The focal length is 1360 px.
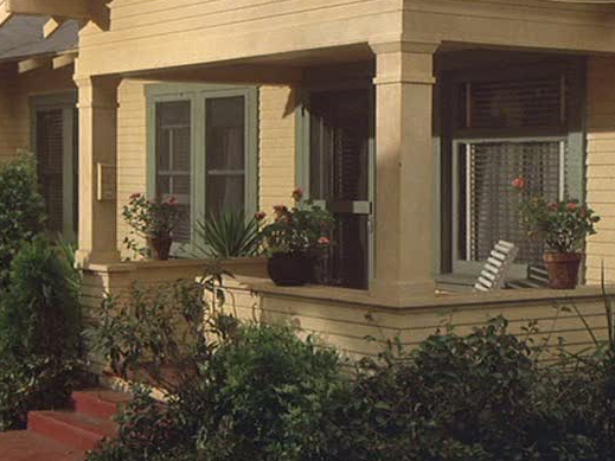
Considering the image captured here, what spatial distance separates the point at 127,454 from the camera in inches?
348

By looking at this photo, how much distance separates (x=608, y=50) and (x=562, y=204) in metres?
1.12

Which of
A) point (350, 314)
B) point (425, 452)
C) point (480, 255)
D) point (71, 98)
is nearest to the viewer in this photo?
point (425, 452)

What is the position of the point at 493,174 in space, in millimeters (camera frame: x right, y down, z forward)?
(1495, -448, 10914)

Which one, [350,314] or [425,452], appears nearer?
[425,452]

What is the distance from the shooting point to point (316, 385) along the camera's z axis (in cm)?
807

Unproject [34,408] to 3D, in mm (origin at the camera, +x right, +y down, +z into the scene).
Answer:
(-2238, 1459, 11099)

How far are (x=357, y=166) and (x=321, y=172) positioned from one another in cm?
53

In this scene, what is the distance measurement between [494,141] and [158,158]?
5.14m

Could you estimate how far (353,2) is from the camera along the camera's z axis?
28.9 feet

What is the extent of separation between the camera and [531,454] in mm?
8020

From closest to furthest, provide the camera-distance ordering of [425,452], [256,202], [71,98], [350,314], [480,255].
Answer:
1. [425,452]
2. [350,314]
3. [480,255]
4. [256,202]
5. [71,98]

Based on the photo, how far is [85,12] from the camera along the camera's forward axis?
11848 millimetres

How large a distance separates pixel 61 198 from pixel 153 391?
6839 millimetres

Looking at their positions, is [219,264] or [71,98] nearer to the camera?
[219,264]

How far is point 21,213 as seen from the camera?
1448 centimetres

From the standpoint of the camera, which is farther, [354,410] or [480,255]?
[480,255]

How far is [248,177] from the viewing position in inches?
536

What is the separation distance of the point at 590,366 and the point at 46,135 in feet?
33.7

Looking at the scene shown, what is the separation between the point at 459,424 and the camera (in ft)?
26.0

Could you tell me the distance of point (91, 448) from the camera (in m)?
9.95

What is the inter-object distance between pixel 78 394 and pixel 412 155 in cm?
404

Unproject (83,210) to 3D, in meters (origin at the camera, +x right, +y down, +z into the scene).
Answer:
(-2.02, -0.18, 12.18)
